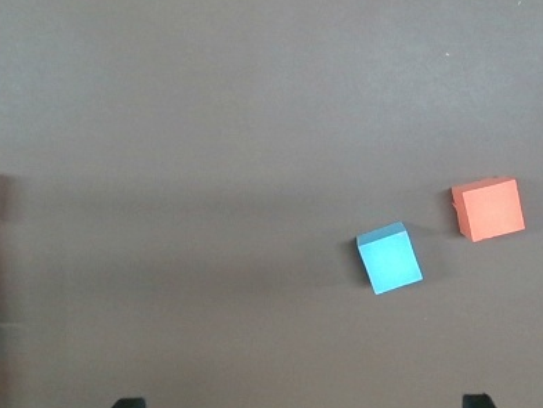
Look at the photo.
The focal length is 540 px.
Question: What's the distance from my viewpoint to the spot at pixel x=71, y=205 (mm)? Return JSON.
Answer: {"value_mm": 699}

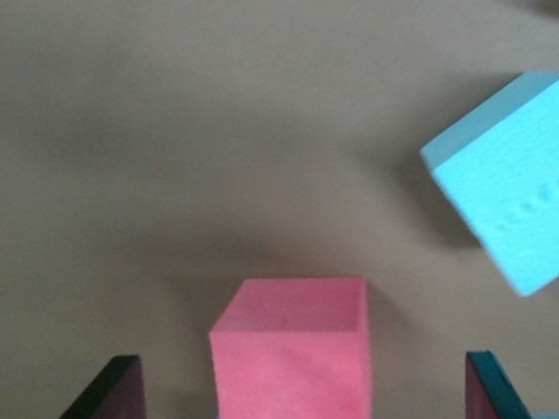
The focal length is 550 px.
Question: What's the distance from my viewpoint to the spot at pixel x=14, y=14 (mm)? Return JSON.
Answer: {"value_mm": 265}

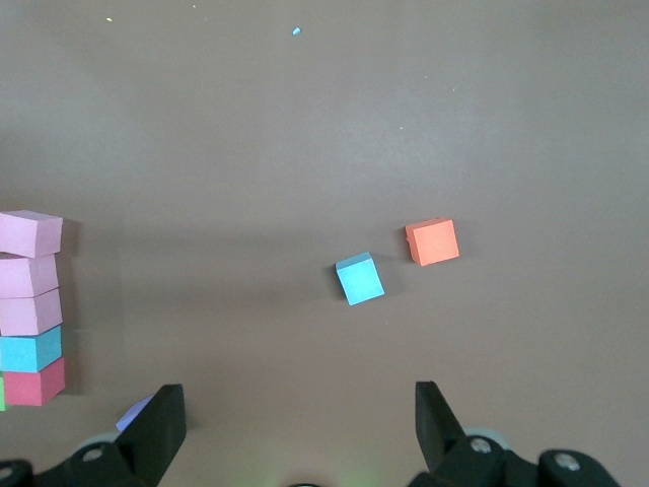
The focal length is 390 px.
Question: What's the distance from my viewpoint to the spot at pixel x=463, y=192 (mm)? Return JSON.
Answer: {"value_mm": 644}

